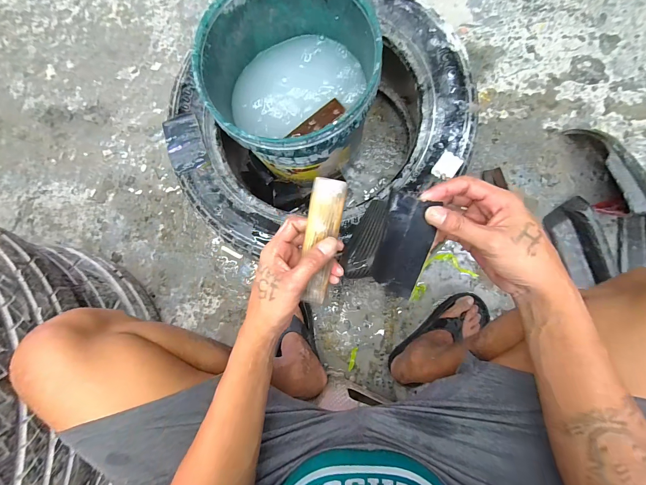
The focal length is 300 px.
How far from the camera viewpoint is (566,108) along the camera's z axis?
753 mm

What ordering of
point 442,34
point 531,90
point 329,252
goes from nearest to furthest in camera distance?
point 329,252 < point 442,34 < point 531,90

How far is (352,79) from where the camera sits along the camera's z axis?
59.3 cm

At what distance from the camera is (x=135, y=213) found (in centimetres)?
83.3

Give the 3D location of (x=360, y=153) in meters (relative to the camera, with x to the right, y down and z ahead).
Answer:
(0.098, -0.233, 0.781)

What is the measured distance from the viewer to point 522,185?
2.386ft

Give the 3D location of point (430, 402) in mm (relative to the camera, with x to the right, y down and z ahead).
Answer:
(149, 221, 412)

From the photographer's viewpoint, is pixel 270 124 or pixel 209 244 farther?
pixel 209 244

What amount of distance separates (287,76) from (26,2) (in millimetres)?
1078

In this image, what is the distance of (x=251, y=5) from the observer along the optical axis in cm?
55.0

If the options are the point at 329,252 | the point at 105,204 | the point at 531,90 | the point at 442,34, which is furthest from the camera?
the point at 105,204

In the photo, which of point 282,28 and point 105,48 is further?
point 105,48

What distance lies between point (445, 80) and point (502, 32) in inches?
17.69

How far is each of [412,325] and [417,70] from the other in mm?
547

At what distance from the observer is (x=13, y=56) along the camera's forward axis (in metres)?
0.96

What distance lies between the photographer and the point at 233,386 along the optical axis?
12.43 inches

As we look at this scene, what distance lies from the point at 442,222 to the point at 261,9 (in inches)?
21.86

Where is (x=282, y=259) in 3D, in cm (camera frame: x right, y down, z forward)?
(-4.5, 1.9, 33.3)

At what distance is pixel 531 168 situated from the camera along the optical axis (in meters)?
0.73

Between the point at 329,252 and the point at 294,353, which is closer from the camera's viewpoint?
the point at 329,252

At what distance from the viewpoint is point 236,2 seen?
51.9 centimetres

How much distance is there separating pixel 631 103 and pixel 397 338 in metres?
0.82

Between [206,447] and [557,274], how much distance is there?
37.5 cm
